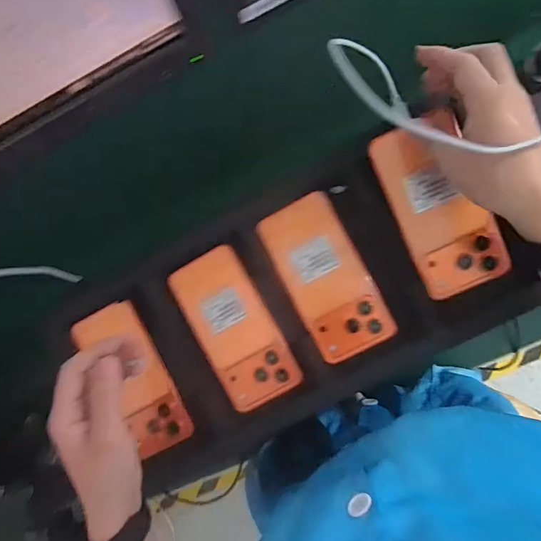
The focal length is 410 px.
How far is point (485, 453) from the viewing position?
308 mm

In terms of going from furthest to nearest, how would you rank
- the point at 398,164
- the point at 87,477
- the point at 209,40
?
the point at 209,40 > the point at 398,164 > the point at 87,477

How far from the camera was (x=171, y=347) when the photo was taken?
41.1 centimetres

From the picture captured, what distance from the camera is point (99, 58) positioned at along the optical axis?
0.234 metres

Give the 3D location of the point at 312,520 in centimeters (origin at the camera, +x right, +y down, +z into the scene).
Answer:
(3.4, 20.1, 31.5)

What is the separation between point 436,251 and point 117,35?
0.314 metres

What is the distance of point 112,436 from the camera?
29.7cm

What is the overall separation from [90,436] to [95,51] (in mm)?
254

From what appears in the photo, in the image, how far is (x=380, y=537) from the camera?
0.877 feet

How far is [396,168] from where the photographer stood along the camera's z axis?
1.267 feet

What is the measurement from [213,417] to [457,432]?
0.228 m

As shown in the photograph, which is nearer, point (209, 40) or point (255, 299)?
point (255, 299)

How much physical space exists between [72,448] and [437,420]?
12.00 inches

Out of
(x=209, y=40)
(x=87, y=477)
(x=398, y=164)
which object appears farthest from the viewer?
(x=209, y=40)

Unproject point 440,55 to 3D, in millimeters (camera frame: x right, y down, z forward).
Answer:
(129, -162, 327)

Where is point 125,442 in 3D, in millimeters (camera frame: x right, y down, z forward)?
(-111, 132, 302)

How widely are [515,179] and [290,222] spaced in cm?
19.2

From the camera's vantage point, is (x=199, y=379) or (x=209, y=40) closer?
(x=199, y=379)

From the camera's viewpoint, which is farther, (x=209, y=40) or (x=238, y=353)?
(x=209, y=40)

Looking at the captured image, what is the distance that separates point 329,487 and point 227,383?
13.7 centimetres

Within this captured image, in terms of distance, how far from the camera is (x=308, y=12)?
54.9 centimetres

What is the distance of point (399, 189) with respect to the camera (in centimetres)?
39.1

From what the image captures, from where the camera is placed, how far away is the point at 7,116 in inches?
9.45
